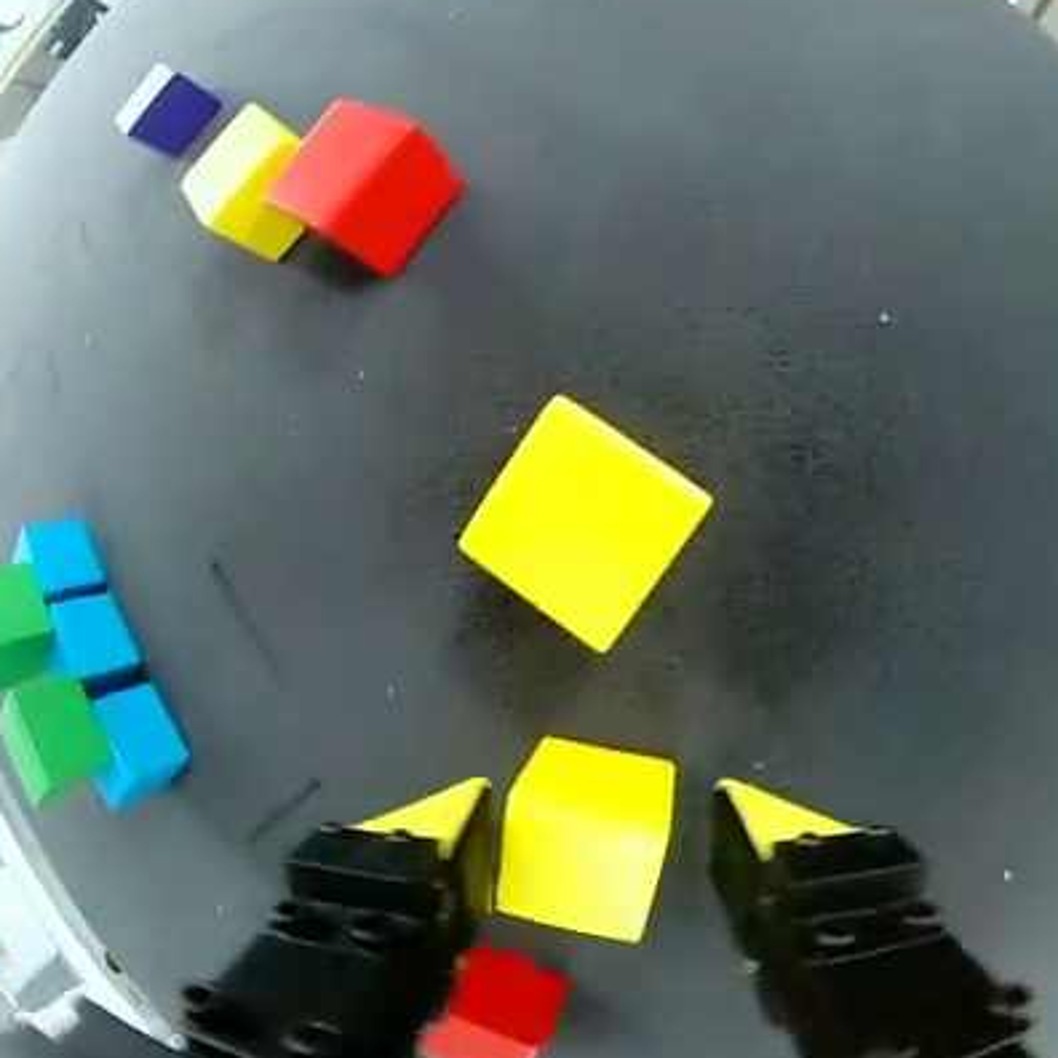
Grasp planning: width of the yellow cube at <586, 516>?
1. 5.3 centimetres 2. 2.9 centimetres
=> 2.
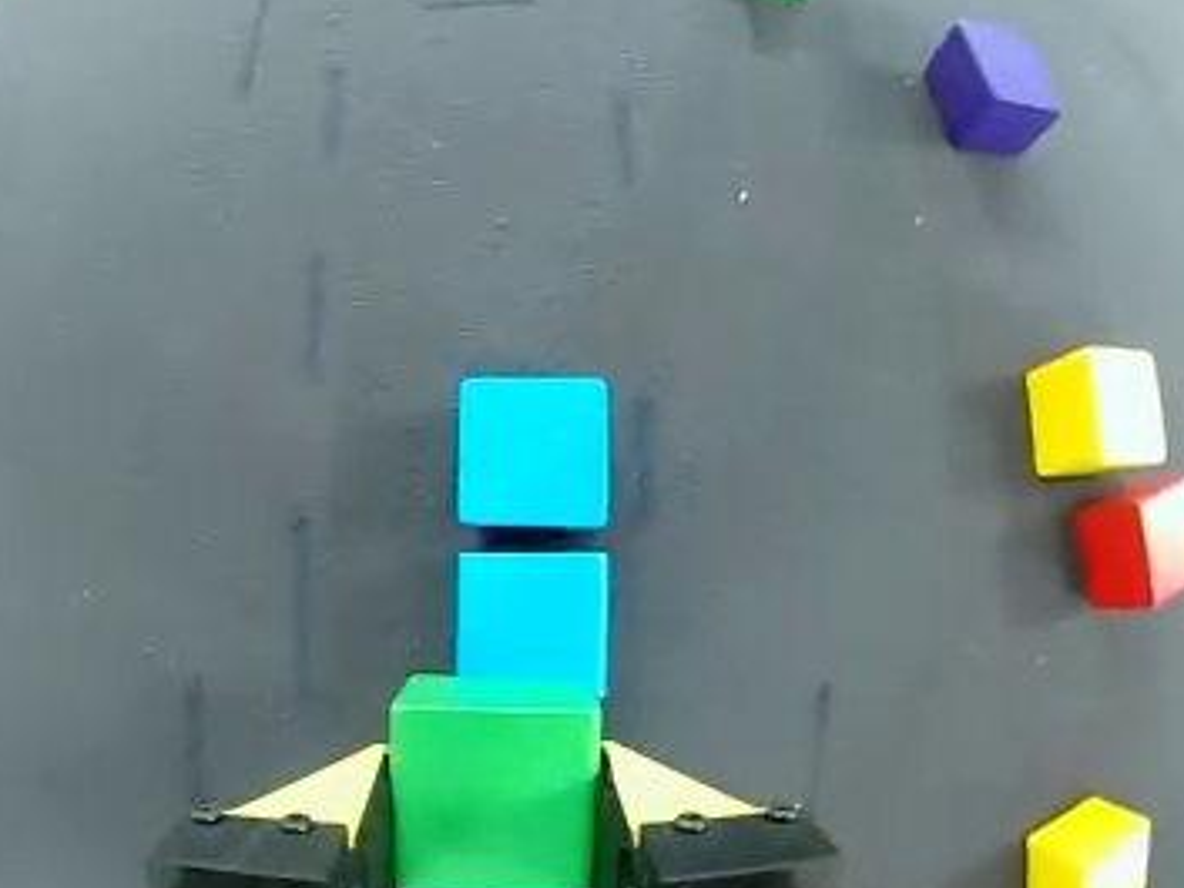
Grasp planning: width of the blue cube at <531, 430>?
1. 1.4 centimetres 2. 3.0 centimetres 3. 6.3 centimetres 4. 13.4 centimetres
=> 2.
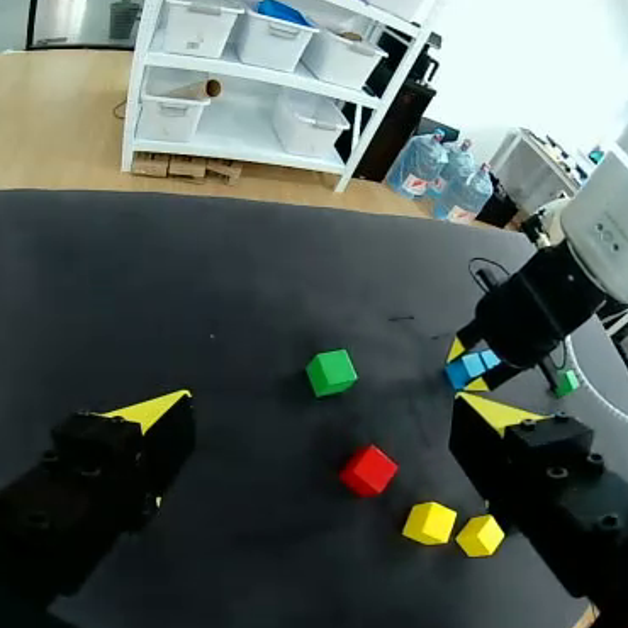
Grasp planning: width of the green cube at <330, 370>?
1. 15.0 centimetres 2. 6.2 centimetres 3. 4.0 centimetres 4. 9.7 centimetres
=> 3.
